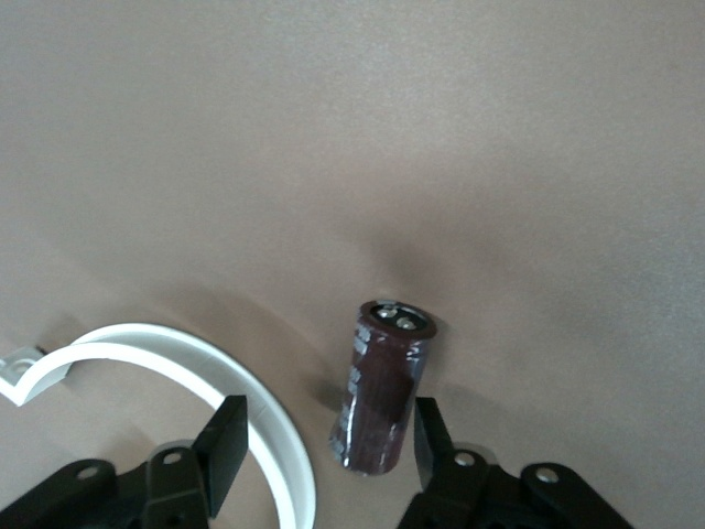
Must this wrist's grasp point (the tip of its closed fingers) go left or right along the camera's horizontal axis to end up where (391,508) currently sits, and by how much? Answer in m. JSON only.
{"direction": "right", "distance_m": 0.027}

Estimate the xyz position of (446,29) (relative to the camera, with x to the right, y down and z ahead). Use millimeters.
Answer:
(30, -79, 139)

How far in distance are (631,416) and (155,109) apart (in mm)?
221

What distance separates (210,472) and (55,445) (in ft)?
0.627

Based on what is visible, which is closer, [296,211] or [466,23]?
[466,23]

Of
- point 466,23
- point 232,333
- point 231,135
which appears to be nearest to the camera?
point 466,23

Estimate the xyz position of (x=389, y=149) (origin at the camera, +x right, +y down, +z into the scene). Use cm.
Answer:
(1.2, -4.3, 15.4)

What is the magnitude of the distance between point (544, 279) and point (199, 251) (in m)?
0.140

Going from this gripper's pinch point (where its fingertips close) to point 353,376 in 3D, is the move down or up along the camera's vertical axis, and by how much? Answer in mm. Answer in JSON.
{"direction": "up", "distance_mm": 23}

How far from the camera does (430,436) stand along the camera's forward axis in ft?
0.421

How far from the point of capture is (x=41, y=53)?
0.592 feet

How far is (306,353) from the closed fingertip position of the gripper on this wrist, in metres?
0.036

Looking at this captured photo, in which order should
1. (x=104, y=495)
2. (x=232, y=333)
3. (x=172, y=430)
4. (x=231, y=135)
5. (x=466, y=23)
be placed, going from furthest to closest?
1. (x=172, y=430)
2. (x=232, y=333)
3. (x=231, y=135)
4. (x=466, y=23)
5. (x=104, y=495)

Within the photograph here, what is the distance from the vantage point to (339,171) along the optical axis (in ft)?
0.528

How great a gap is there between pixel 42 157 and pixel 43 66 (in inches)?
1.53

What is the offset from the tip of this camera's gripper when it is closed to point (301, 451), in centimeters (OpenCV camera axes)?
(-1.5, 2.1, 3.1)

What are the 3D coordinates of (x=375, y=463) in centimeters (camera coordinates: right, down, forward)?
(0.7, 7.3, 16.1)

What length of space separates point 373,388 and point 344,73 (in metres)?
0.112

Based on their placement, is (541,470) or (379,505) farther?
(379,505)

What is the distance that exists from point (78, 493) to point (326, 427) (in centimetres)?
11.1

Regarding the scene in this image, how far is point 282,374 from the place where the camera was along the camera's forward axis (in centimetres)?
19.2

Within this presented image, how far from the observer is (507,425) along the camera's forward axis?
17.1 cm

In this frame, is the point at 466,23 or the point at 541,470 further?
the point at 466,23

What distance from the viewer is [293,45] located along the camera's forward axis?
0.153m

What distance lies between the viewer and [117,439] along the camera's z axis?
0.233 metres

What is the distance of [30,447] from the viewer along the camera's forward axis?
0.254 metres

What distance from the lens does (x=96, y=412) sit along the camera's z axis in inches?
9.11
